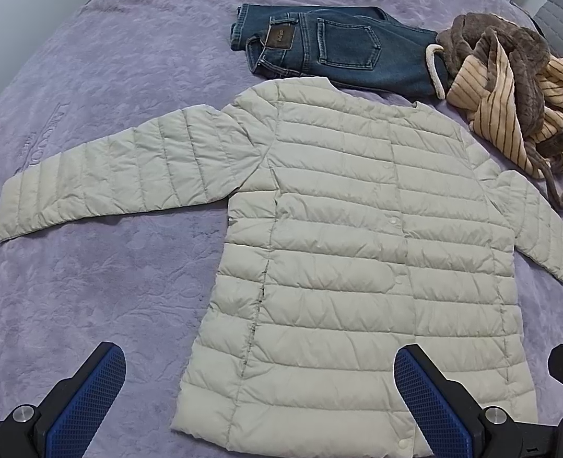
Report the point-to-point distance between pixel (334, 182) and pixel (517, 196). Measure in centimeters.
34.1cm
As seen in the photo, which lies farther from the camera: pixel (334, 182) or pixel (326, 87)?
Pixel (326, 87)
Looking at this photo, what's the depth of pixel (373, 339) (centimeters)?
31.4cm
